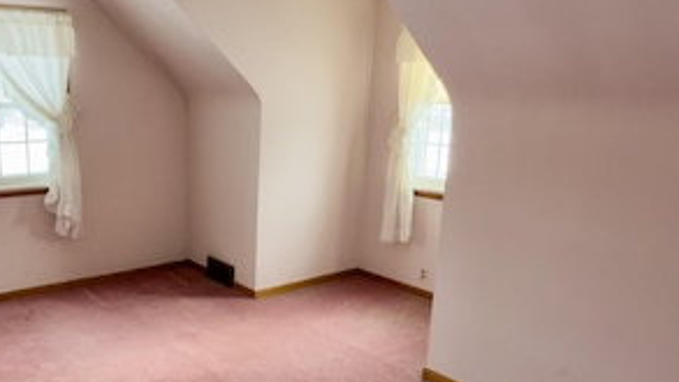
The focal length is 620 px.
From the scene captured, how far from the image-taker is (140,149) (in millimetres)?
4666

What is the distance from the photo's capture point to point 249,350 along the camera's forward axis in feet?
12.0

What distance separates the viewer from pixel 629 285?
2.85m

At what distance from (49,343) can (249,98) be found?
2.13m

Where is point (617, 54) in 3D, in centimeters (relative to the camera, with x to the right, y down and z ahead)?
(97, -49, 263)

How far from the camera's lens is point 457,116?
10.7 ft

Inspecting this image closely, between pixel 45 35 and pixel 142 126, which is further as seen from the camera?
pixel 142 126

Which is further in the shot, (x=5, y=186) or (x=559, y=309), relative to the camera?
(x=5, y=186)

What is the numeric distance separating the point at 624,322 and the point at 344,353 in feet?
4.86

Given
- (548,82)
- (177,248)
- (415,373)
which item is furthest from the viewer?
(177,248)

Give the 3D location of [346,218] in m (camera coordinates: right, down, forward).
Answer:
(0.01, 0.23, 5.11)

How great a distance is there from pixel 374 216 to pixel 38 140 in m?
2.65

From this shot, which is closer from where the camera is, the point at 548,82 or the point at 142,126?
the point at 548,82

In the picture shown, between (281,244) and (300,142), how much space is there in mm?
766

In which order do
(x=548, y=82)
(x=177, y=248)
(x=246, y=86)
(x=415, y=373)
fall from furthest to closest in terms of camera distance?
(x=177, y=248) > (x=246, y=86) > (x=415, y=373) > (x=548, y=82)

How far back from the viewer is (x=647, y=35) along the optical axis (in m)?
2.49

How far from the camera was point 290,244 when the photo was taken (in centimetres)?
473

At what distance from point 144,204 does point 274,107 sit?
135cm

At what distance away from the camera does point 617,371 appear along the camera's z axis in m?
2.90

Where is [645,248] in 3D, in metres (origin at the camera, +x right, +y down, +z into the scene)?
(1.16, 0.24, 2.81)

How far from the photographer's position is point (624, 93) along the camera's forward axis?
2.76 meters

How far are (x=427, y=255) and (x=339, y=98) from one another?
134cm

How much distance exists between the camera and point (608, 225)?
114 inches
